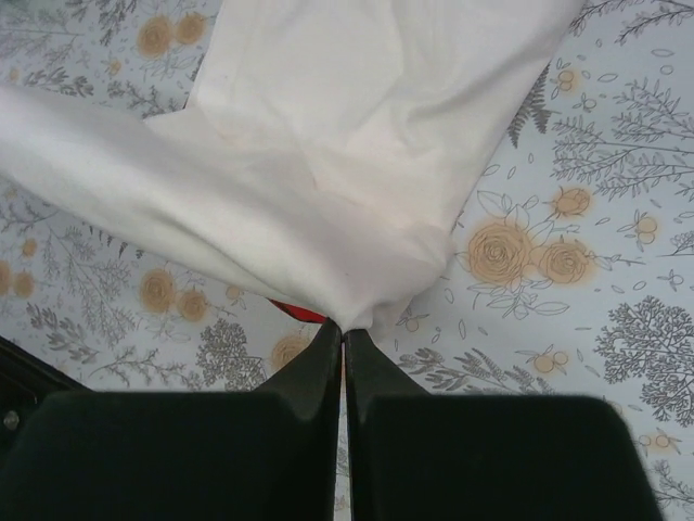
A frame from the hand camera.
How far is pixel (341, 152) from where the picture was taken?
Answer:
31 cm
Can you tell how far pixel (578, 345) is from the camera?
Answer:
27 cm
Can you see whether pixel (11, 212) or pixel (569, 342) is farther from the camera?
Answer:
Pixel (11, 212)
